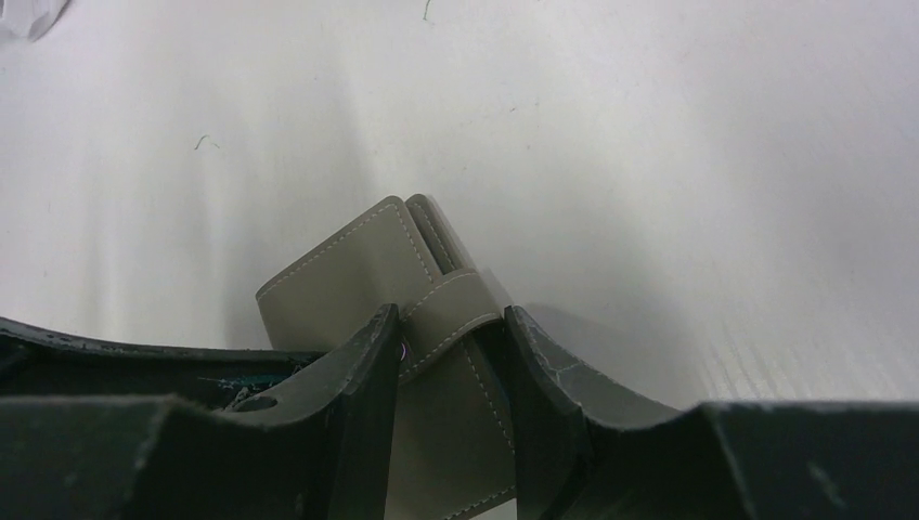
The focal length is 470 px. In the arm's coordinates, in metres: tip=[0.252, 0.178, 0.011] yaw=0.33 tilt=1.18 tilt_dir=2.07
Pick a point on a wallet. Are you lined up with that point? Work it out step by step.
Wallet: pixel (347, 276)
Where the gripper would land if lowered straight down: (452, 314)
Offset right in the picture: about -0.043 m
Offset up in the picture: about 0.017 m
Picture right, in the arm's axes = (cos(yaw), sin(yaw)) = (cos(0.33), sin(0.33)) = (0.946, 0.324)
Picture up, in the arm's axes = (-sin(yaw), cos(yaw)) = (-0.324, 0.946)
Move = offset right * picture right + offset up * picture up = -0.043 * (0.946, 0.324) + 0.017 * (-0.324, 0.946) = (-0.046, 0.002) m
New position = tip + move = (0.252, 0.178) + (-0.046, 0.002) = (0.206, 0.180) m
Length of the move = sqrt((-0.046)^2 + 0.002^2) = 0.046 m
Lined up (within 0.02 m)? 0.046 >= 0.02, so no
